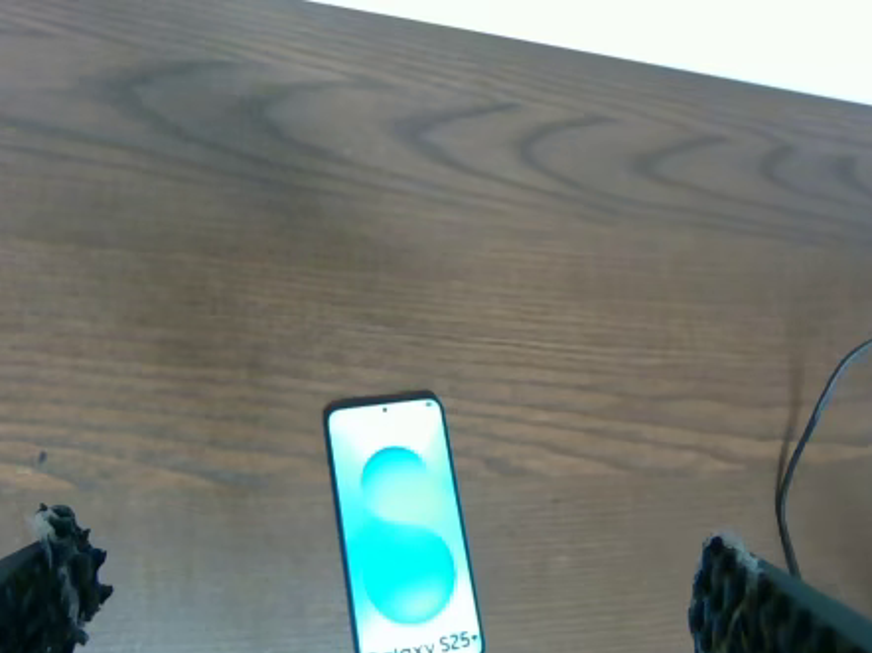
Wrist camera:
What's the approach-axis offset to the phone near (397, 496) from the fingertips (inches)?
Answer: About 9.2 in.
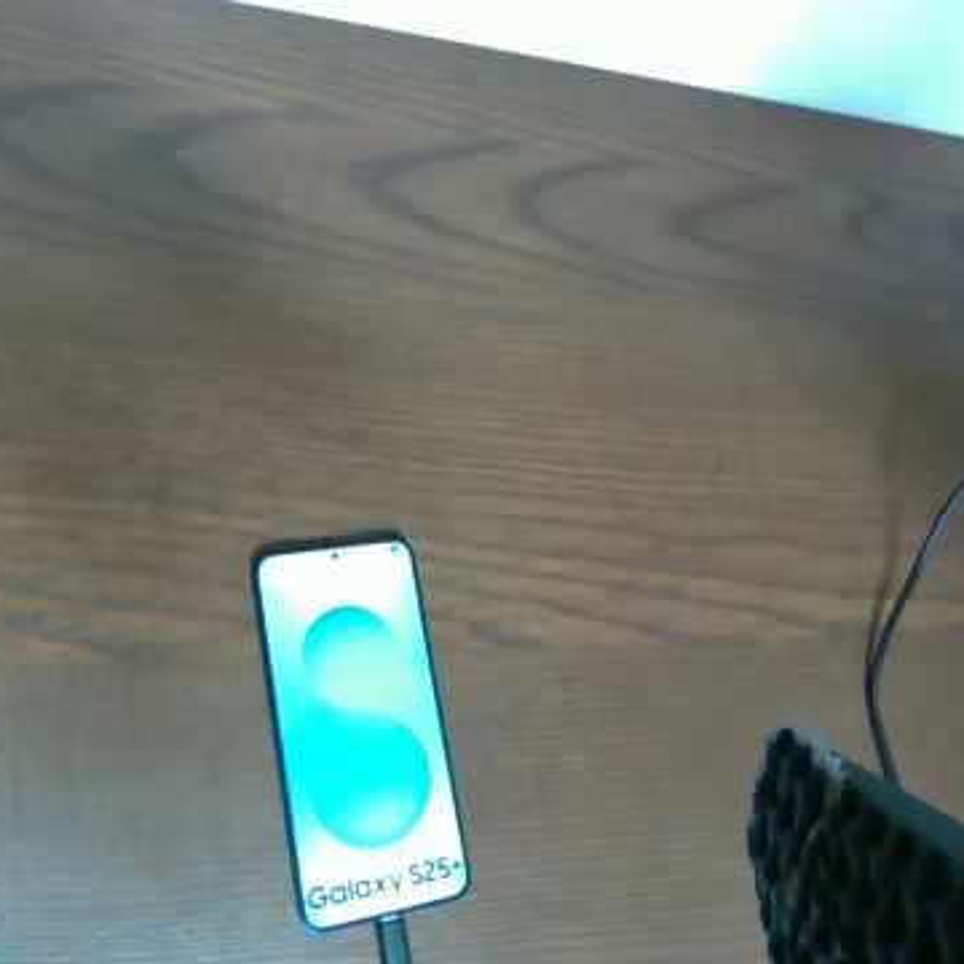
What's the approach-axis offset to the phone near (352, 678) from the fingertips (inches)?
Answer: About 9.2 in.
